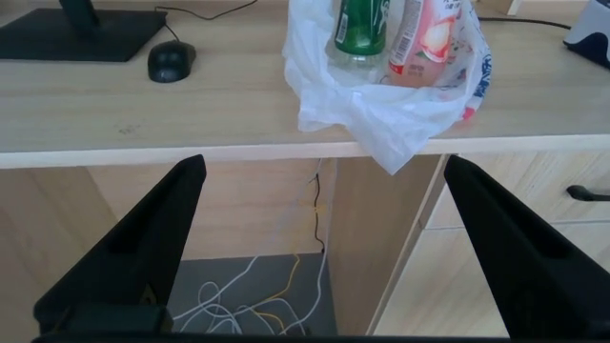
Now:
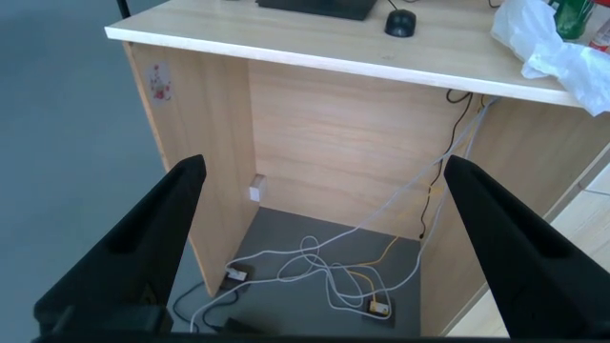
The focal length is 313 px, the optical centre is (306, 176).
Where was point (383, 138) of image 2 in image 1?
[250, 165]
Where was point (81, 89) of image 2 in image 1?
out of view
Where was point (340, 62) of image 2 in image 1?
[45, 153]
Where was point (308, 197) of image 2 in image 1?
[193, 240]
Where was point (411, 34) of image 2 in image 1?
[185, 75]
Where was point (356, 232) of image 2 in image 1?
[257, 262]
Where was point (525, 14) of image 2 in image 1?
[297, 42]
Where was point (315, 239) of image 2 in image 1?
[214, 285]
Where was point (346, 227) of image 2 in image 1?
[245, 259]
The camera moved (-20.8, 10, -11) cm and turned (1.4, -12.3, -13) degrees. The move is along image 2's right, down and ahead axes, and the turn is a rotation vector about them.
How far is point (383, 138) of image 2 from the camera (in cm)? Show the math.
Match in image 1: (250, 165)
Lens distortion: small
Corrected for the turn = (250, 165) rotated by (-1.4, 12.3, 13) degrees = (320, 168)
Disparity in x = 320 - 383 = -63 px
Pixels from centre = 320 - 306 = 14 px
Depth = (focal length * move right - pixels from centre * move ahead) / disparity = (313 * (-20.8) - 14 * (-11)) / (-63) = (-6510.4 - (-154)) / (-63) = -6356.4 / (-63) = 100.9 cm
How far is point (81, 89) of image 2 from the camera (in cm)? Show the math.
Match in image 1: out of view, so can't triangulate
Depth by eye ≈ 202.5 cm
